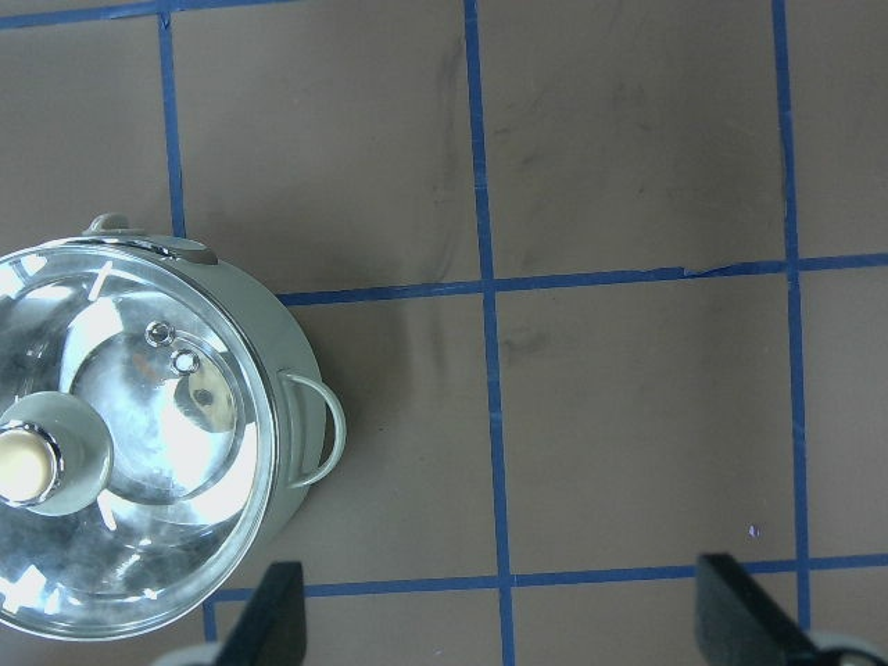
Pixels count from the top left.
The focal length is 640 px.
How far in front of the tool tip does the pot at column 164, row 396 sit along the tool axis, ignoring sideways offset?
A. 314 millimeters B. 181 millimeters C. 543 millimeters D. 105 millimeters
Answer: A
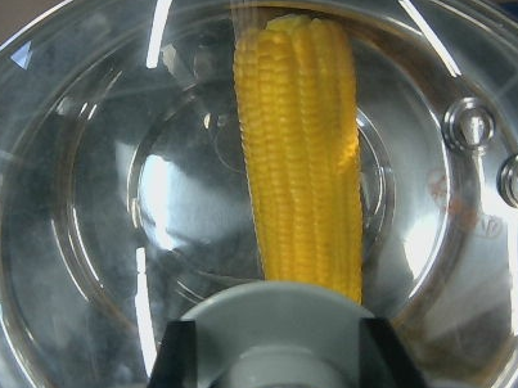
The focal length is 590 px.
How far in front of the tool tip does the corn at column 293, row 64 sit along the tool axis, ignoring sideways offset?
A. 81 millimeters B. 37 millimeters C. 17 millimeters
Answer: A
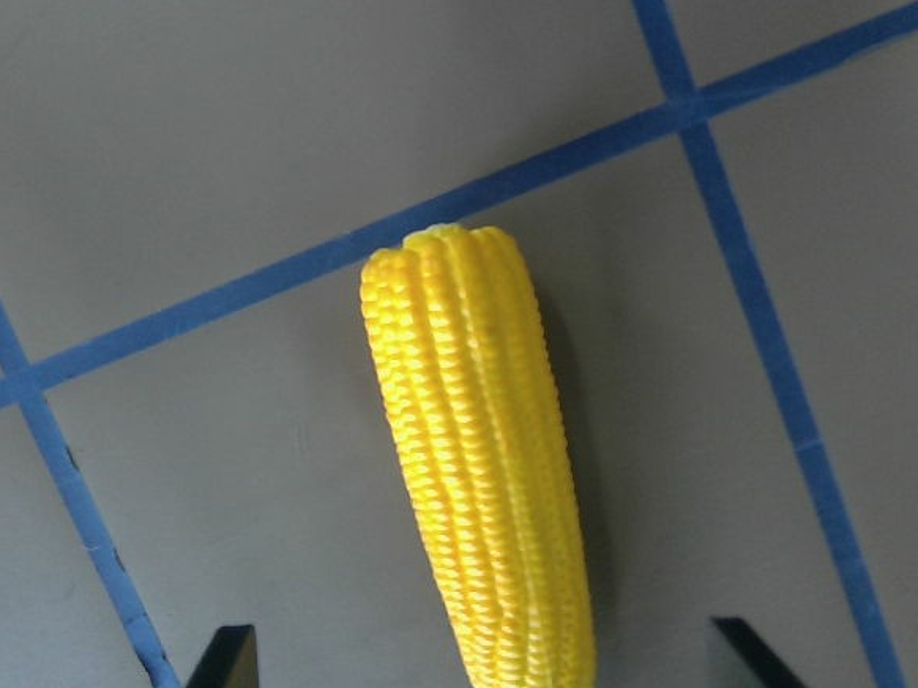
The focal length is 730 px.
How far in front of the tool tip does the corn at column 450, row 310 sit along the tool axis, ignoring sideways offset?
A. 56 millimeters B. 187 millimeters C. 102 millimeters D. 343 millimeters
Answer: A
